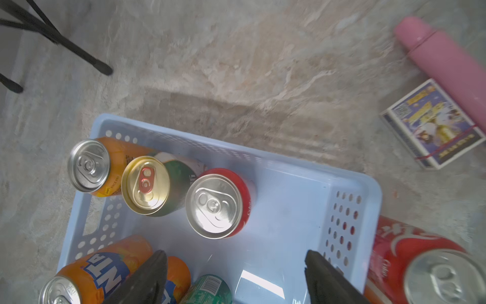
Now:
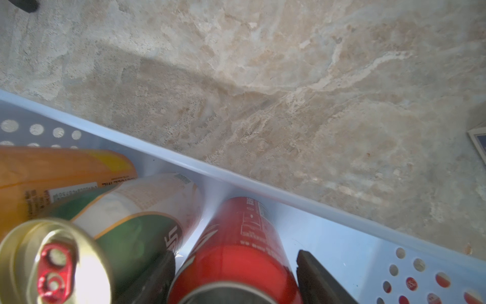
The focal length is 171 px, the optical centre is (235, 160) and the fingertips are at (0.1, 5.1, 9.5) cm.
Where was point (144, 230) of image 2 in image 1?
[180, 166]
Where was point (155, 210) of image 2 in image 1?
[184, 162]
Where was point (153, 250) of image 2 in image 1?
[184, 176]
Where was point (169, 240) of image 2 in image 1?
[191, 178]
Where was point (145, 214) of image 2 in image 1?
[180, 161]
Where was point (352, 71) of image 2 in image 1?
[299, 85]
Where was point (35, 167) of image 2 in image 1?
[127, 147]
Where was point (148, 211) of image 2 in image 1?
[181, 161]
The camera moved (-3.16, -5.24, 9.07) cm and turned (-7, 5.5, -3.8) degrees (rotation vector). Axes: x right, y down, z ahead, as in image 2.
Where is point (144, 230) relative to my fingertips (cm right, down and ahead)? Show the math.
In image 1: (180, 166)
Lens distortion: small
Without the rotation = (180, 166) rotated by (7, -5.5, 3.8) degrees = (161, 141)
Parallax in y = 141 - 230 = -89 px
Pixels from centre = 141 - 160 = -19 px
Depth = (focal length * move down - pixels from centre * move ahead) / parallax = (171 * (-5.24) - (-19) * 9.07) / (-89) = (-896.04 - (-172.33)) / (-89) = -723.71 / (-89) = 8.1 cm
Right of the camera ≈ -4.3 cm
Down from the camera ≈ 3.1 cm
Offset = (right, down, depth) - fingertips = (-4.3, 3.1, 8.1) - (0.1, 5.1, 9.5) = (-4.4, -2.0, -1.4) cm
Would the fingertips close on that exact spot? no
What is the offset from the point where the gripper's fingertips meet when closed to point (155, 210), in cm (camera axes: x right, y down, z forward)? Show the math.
In image 1: (184, 162)
Lens distortion: small
Without the rotation = (184, 162) rotated by (7, -5.5, 3.8) degrees = (166, 137)
Parallax in y = 137 - 210 = -73 px
Pixels from centre = 137 - 160 = -23 px
Depth = (focal length * move down - pixels from centre * move ahead) / parallax = (171 * (-5.24) - (-23) * 9.07) / (-73) = (-896.04 - (-208.61)) / (-73) = -687.43 / (-73) = 9.4 cm
Right of the camera ≈ -4.4 cm
Down from the camera ≈ 2.5 cm
Offset = (right, down, depth) - fingertips = (-4.4, 2.5, 9.4) - (0.1, 5.1, 9.5) = (-4.5, -2.6, -0.1) cm
Would the fingertips close on that exact spot? no
